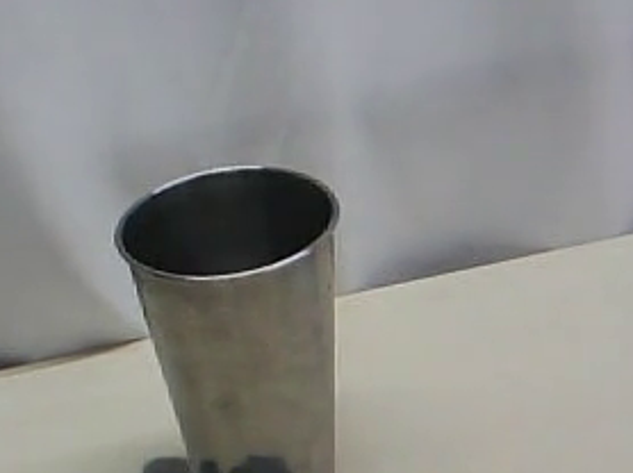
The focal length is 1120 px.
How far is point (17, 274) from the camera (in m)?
0.615
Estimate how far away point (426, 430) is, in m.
0.552
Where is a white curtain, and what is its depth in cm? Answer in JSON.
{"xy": [194, 3], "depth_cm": 55.6}
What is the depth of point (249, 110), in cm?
59.1
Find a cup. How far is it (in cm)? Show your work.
Position in the image: (237, 333)
Edges: (152, 336), (334, 339)
Apparent size = √((334 - 152)² + (339 - 336)²) = 182 px
True size ≈ 7.6 cm
Distance from the camera = focal length × true size / apparent size = 1120 × 7.6 / 182 = 46.8 cm
